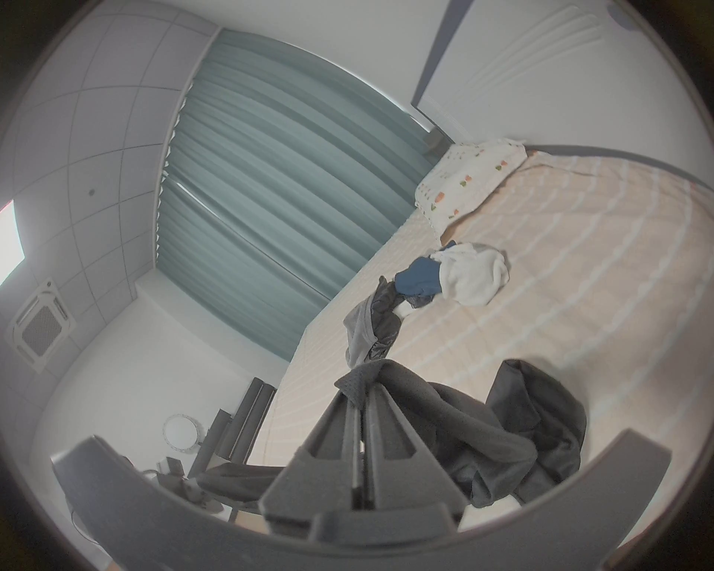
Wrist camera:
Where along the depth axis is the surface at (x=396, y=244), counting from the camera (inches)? Approximately 42.6 in.
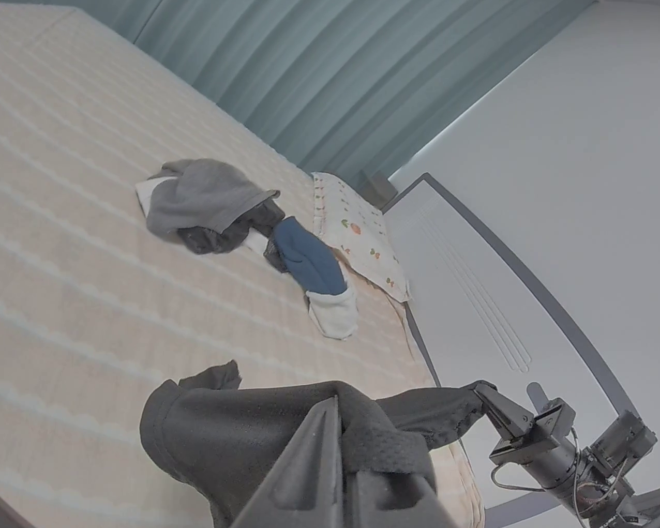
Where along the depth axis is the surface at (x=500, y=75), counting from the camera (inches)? Approximately 51.6 in.
